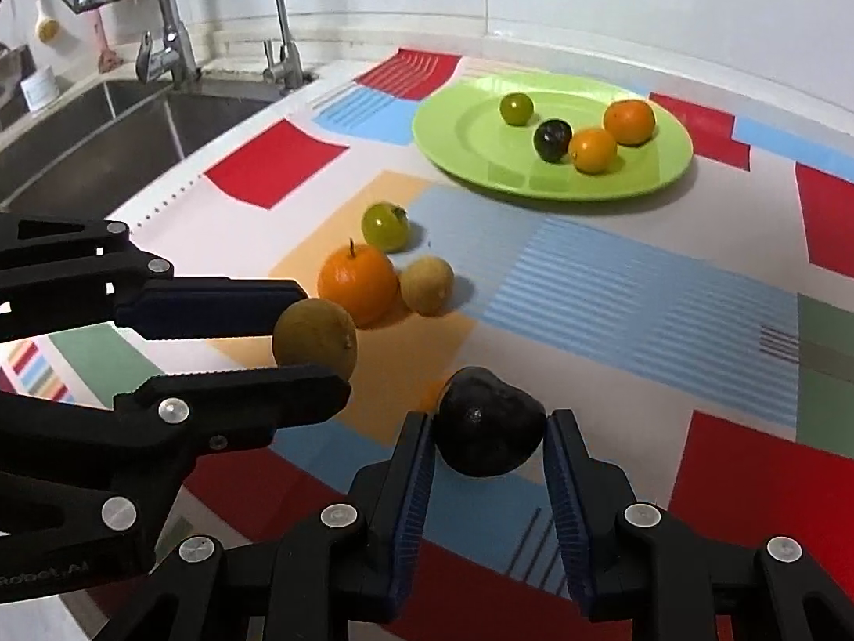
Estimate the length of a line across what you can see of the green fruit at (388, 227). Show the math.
Actual span ≈ 3.0 cm
Endpoints: (363, 215), (410, 238)
Apparent span = sqrt((410 - 363)^2 + (238 - 215)^2) = 52 px
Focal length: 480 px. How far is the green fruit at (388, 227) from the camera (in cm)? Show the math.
Depth = focal length * actual span / apparent span = 480 * 3.0 / 52 = 27.7 cm
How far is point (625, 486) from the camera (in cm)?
8.7
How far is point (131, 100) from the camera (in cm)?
65.3
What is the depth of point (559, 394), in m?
0.208
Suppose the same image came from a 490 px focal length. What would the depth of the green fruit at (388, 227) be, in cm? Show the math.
Depth = focal length * actual span / apparent span = 490 * 3.0 / 52 = 28.3 cm
